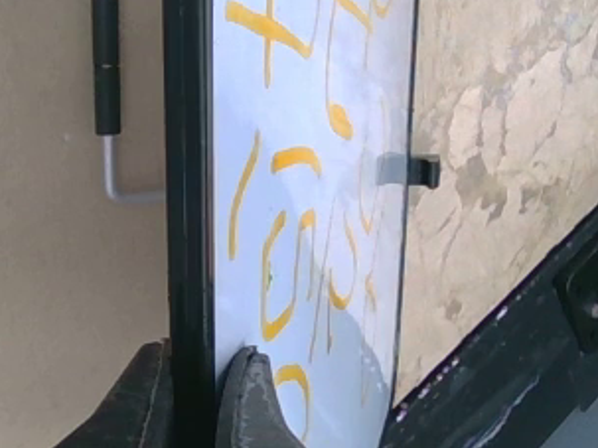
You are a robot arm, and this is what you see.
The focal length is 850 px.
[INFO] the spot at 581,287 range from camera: 21.7 in.
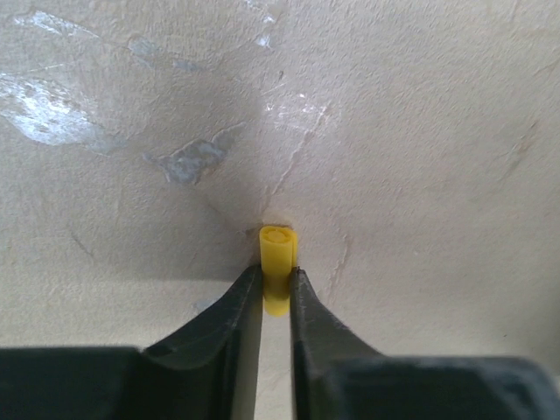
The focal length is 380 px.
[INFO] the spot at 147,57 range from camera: 3.7 in.
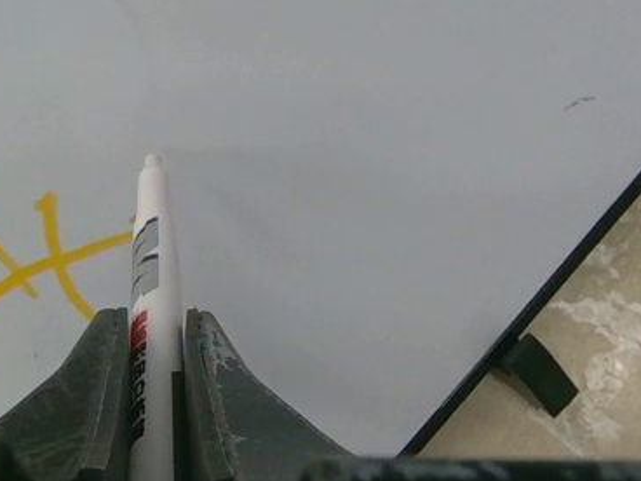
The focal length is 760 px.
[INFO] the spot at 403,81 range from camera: 8.9 in.
